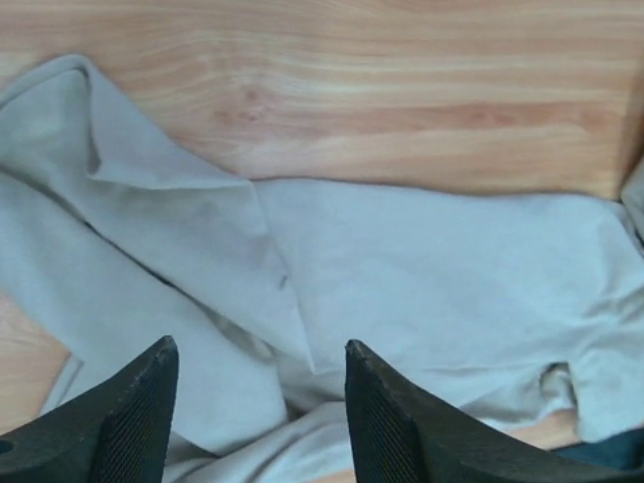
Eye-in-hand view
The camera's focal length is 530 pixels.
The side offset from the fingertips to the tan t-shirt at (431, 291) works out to 11 cm right.
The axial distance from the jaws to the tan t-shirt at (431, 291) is 13 cm.
